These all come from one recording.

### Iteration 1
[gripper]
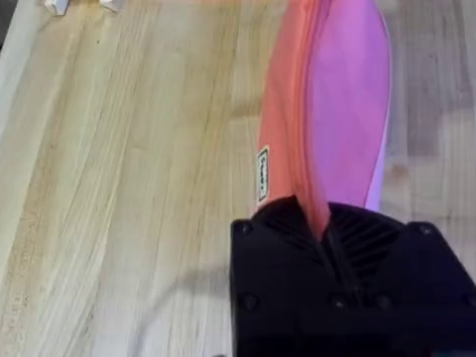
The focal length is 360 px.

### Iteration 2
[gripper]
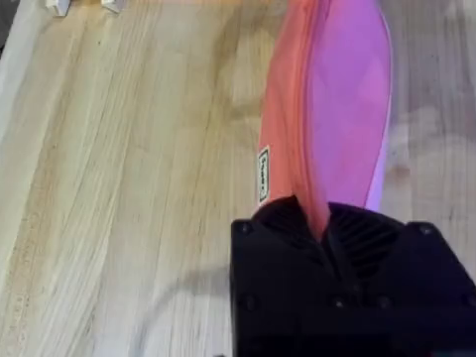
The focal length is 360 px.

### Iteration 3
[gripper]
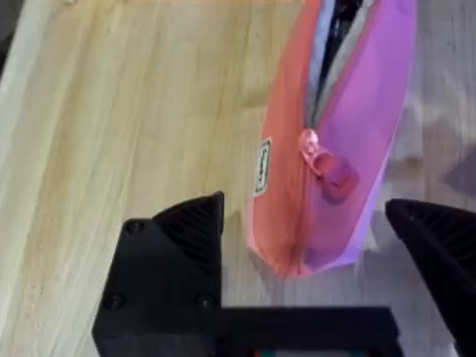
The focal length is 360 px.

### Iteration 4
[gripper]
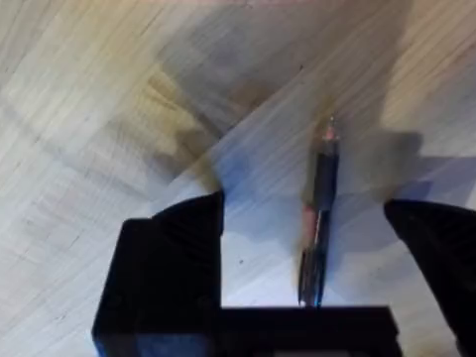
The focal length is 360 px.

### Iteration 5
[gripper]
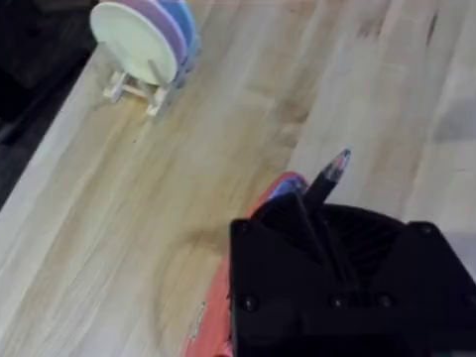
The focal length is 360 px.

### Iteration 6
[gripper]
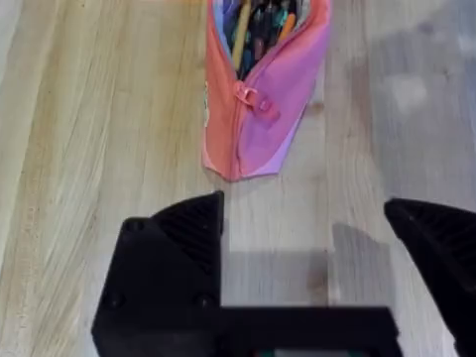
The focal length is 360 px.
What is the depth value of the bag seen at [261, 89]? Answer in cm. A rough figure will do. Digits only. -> 30
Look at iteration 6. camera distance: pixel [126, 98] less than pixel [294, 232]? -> No.
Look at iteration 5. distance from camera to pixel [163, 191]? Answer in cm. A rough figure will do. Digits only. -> 44
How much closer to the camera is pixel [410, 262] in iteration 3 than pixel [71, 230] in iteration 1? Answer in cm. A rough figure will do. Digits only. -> 6
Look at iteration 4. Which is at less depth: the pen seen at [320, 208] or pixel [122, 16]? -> pixel [122, 16]
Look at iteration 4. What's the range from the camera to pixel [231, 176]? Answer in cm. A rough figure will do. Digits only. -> 20
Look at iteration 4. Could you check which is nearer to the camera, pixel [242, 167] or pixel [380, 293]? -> pixel [242, 167]
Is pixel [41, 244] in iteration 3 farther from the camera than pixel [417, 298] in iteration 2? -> Yes.
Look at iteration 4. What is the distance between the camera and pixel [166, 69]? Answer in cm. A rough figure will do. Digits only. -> 17
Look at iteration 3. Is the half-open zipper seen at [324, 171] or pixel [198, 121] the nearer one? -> half-open zipper seen at [324, 171]
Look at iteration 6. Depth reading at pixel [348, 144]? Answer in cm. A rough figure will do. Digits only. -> 36
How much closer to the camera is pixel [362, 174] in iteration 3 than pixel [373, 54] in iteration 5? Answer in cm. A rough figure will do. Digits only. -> 26
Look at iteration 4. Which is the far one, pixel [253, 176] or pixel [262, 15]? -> pixel [253, 176]
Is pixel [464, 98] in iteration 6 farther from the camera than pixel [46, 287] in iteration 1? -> Yes.
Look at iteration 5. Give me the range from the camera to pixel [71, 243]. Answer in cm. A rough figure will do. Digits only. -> 43
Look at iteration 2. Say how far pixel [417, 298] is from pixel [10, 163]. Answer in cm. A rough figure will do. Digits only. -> 36
